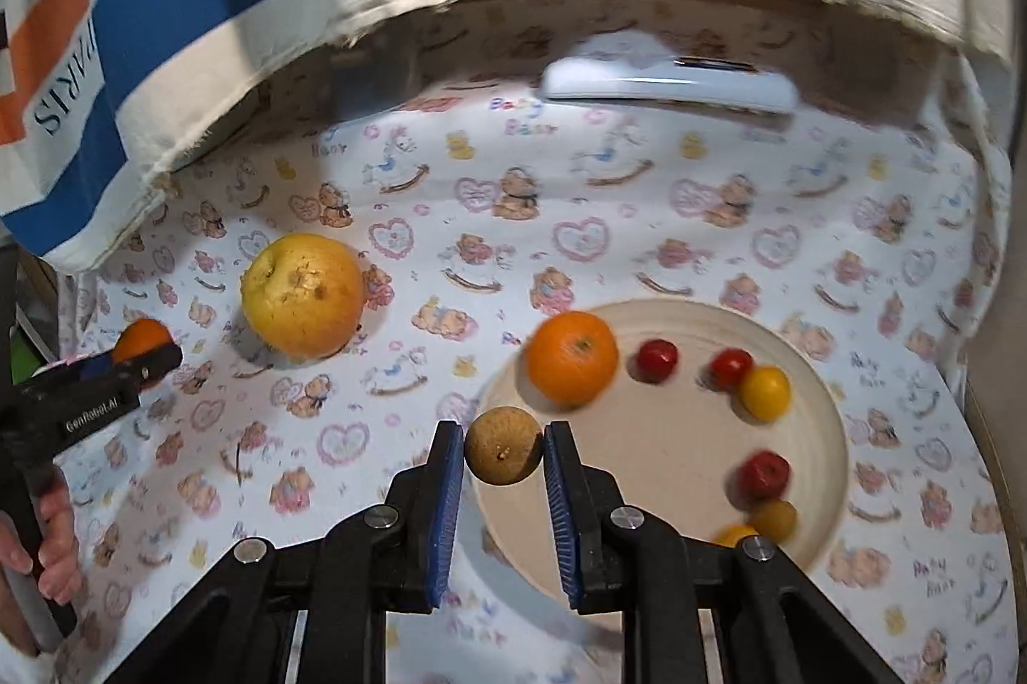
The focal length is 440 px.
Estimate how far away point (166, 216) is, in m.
0.308
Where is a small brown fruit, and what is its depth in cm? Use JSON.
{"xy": [504, 439], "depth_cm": 12.3}
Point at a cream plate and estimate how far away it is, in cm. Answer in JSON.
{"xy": [674, 439], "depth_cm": 21.2}
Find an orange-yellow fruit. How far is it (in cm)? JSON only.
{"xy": [303, 288], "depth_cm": 25.4}
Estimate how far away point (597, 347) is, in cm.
21.9
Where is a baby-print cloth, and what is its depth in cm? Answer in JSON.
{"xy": [488, 208], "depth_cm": 26.9}
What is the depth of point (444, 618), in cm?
16.5
